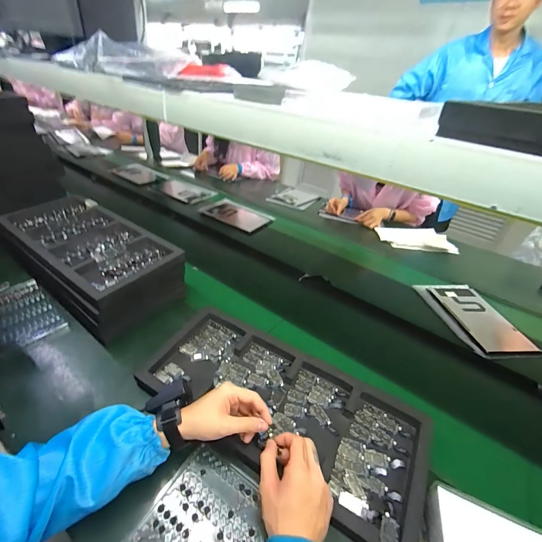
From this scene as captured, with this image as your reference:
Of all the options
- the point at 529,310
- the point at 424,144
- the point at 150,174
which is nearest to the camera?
the point at 424,144

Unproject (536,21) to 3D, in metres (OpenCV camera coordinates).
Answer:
(1.569, -1.490, 1.900)

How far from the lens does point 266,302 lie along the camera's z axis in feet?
2.875

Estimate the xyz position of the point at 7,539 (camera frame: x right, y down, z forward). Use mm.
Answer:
(-287, 291, 295)

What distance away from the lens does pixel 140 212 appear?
1121 mm

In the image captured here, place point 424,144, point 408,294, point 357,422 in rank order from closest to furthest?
point 424,144
point 357,422
point 408,294

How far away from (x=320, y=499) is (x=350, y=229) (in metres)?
1.031

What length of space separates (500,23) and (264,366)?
5.575 feet

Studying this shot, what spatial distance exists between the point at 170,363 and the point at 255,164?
53.85 inches

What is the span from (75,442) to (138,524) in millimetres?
140

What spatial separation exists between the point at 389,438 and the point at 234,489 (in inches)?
10.41

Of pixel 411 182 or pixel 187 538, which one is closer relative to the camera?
pixel 411 182

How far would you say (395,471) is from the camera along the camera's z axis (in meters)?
0.462

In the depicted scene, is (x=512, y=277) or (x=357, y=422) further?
(x=512, y=277)

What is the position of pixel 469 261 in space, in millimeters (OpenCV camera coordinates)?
(777, -41, 1225)

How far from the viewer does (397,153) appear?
325mm

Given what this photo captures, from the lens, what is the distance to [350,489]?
1.424ft

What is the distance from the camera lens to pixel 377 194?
1.331 m

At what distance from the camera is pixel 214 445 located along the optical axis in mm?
466

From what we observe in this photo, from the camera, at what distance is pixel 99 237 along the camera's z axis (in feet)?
2.389

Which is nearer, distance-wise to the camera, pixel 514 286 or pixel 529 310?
pixel 529 310

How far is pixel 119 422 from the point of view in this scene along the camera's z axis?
0.402 m

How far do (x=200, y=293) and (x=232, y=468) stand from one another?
1.404 feet
